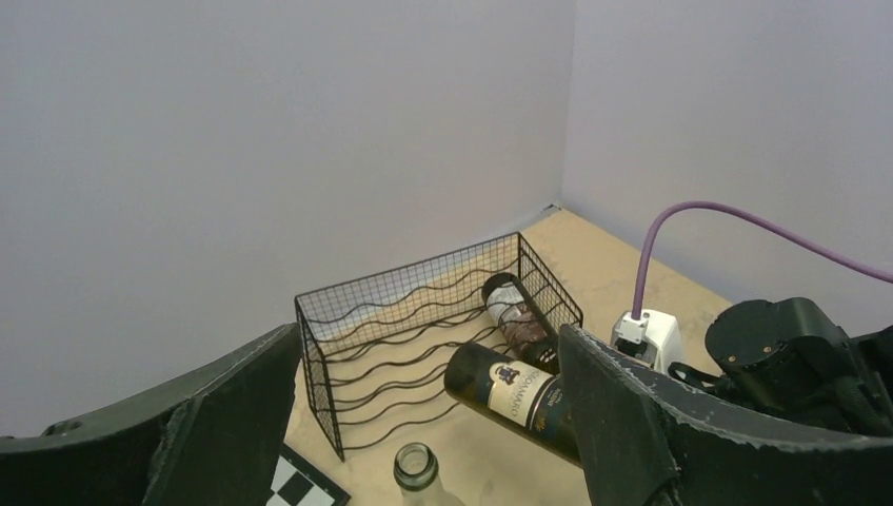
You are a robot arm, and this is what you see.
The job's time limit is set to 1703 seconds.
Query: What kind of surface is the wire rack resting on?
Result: A flat tan or beige tabletop
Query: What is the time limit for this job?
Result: 1703 seconds
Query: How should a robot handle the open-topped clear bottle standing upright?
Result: Grip gently and keep it upright
Query: In this wrist-cam shot, is the spot at 516,390 on the left or the right side of the fingers?
Result: right
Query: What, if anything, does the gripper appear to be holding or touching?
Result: Possibly a dark labelled bottle, by the right finger
